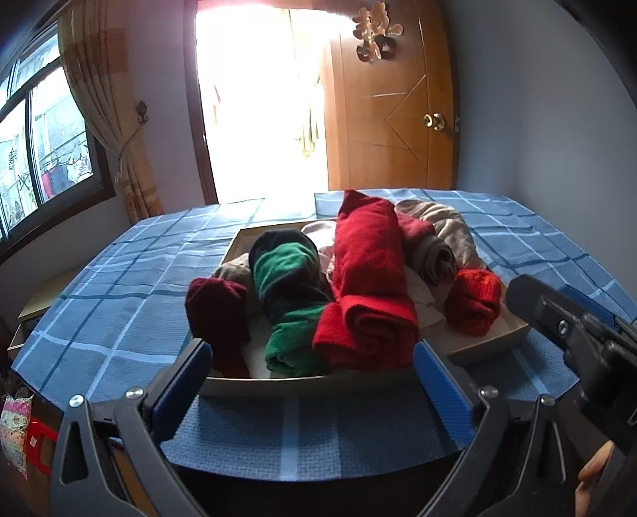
> Is the surface at (x=358, y=337) more distant from the camera than 8 centimeters? Reply YES or NO.
YES.
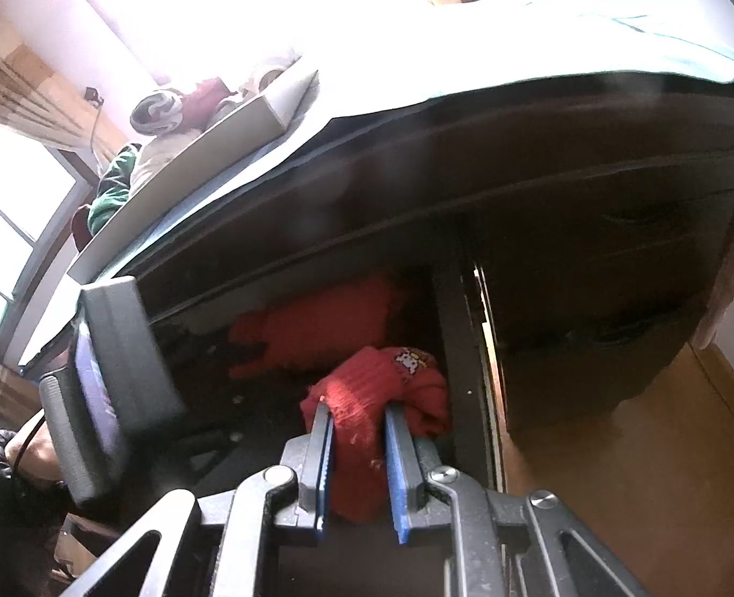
> Is the surface at (x=227, y=167) more distant from the camera than 8 centimeters? Reply YES or NO.
YES.
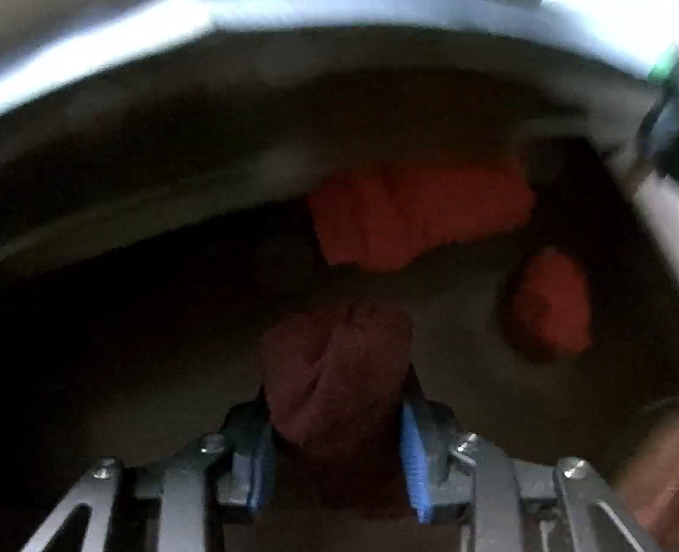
> Is the surface at (x=426, y=457) more distant from the camera than 9 centimeters? Reply YES or NO.
NO.
